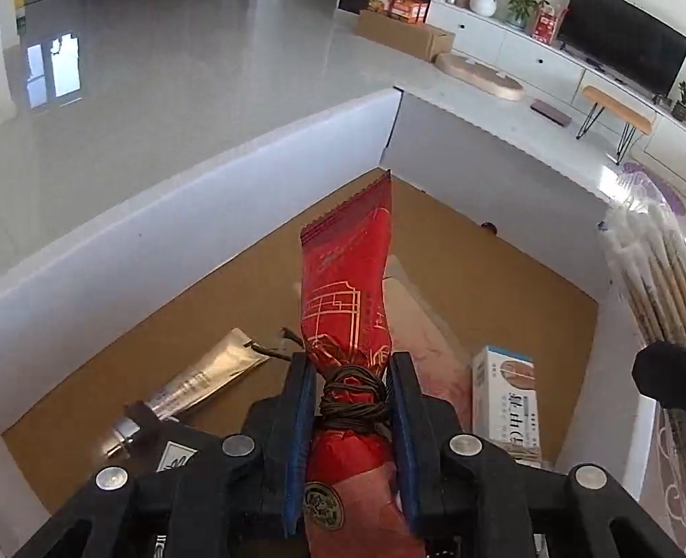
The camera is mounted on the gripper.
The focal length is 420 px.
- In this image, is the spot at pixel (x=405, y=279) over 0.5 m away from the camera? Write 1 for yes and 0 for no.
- 0
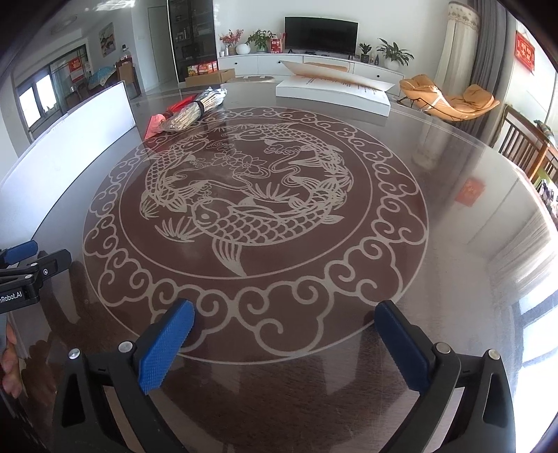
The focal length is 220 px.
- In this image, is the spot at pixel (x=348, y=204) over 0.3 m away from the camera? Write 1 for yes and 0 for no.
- 0
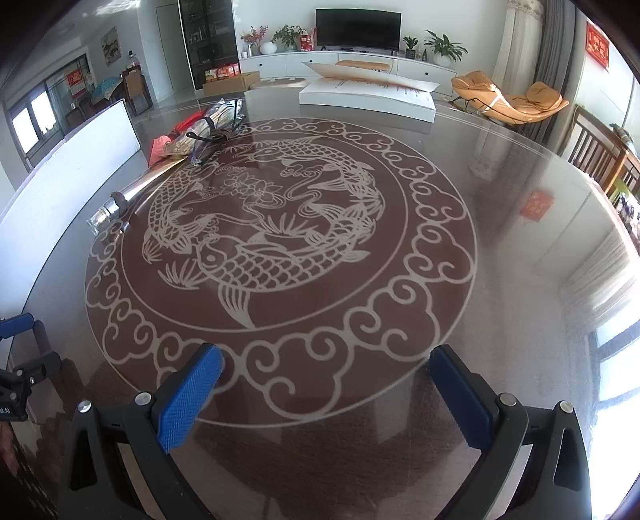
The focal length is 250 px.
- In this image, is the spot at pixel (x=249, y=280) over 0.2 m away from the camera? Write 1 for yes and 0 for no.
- 0
